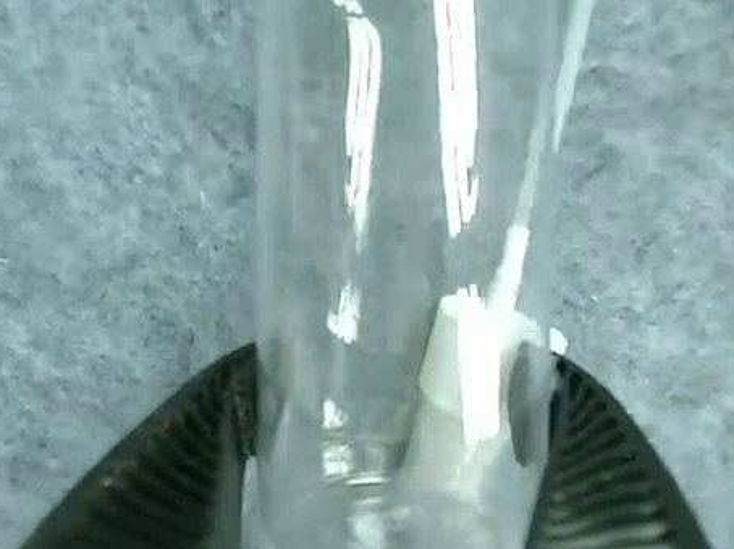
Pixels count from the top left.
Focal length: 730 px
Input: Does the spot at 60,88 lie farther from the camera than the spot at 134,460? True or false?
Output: True.
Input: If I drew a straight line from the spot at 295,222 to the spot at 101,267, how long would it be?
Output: ~4.0 cm.
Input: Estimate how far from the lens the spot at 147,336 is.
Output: ~14.3 cm.
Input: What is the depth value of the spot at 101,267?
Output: ~14.0 cm.
